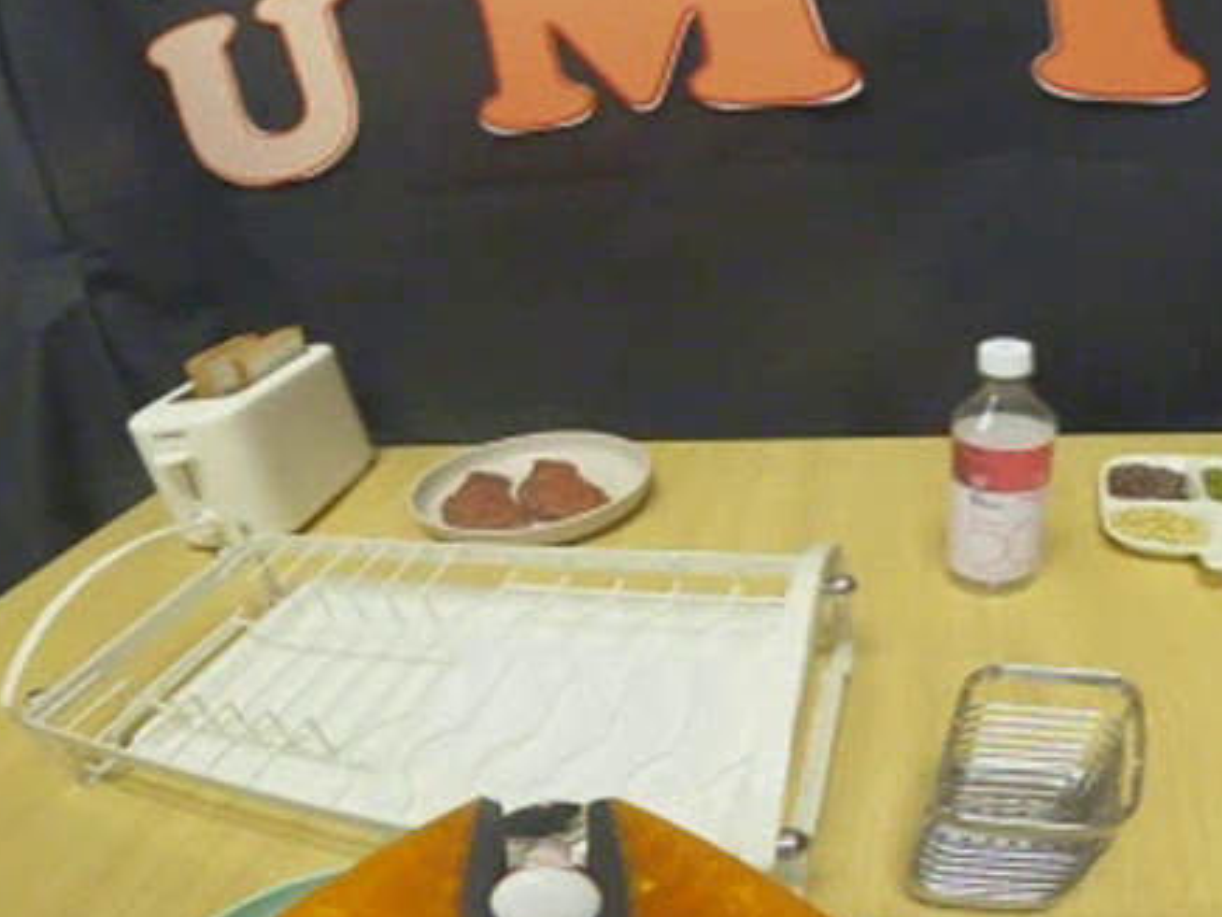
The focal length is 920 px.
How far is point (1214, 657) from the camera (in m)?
0.391
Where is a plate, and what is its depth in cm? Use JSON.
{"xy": [612, 464], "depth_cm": 74.4}
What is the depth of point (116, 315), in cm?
101.1
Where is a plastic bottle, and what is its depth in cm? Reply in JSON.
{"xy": [999, 422], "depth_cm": 44.7}
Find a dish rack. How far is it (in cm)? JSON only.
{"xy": [362, 680], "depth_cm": 53.5}
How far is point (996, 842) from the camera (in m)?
0.274
